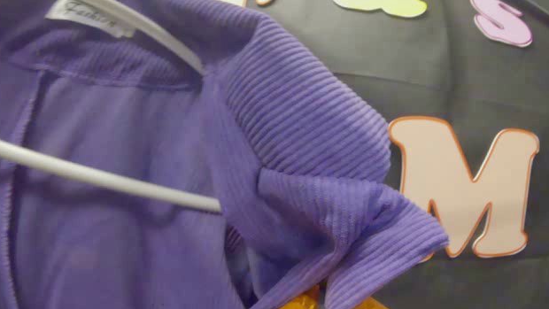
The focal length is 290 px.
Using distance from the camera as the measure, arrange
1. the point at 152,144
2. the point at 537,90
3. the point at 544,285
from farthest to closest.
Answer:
the point at 537,90 → the point at 544,285 → the point at 152,144

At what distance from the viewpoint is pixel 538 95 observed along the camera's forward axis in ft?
1.424

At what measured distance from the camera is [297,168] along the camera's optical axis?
0.375ft

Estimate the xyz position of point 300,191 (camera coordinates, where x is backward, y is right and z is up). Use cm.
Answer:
(-11.0, 1.0, -1.7)

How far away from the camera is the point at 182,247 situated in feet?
0.532

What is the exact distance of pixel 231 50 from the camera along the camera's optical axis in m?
0.139

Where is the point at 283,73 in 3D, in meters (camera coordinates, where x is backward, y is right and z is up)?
(-0.115, 0.003, 0.039)

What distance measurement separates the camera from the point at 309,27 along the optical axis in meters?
0.573

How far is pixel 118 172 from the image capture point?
0.148 metres

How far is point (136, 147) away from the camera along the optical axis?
15.8cm

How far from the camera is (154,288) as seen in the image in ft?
0.496

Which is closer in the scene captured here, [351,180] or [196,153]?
[351,180]

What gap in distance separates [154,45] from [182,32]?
0.025 meters

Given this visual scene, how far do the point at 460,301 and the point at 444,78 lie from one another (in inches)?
20.57

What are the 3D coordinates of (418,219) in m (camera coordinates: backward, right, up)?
(-0.101, 0.058, -0.030)

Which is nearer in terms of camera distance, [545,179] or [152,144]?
[152,144]

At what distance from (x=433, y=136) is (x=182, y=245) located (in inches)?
17.69

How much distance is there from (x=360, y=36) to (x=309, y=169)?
1.803ft

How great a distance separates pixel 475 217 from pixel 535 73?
1.539ft

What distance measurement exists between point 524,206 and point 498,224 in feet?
0.272

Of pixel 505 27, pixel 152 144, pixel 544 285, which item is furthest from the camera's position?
pixel 505 27

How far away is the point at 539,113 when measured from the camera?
0.423 m

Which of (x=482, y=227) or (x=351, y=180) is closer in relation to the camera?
(x=351, y=180)
